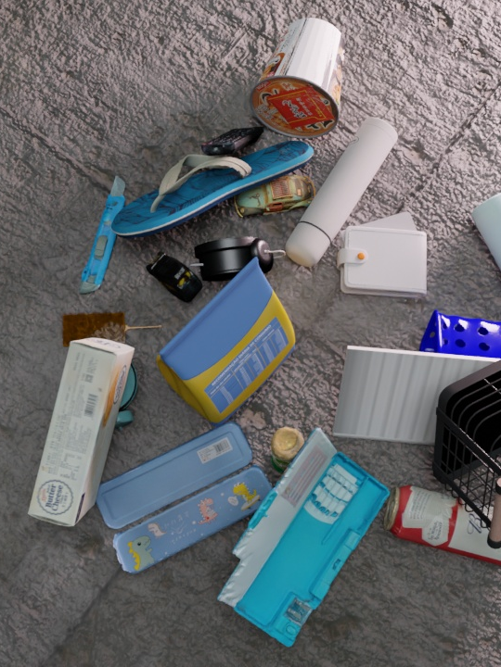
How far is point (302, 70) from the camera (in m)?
1.101
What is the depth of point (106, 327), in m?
1.115
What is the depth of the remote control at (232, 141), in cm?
112.6
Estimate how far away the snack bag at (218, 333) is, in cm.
101.8
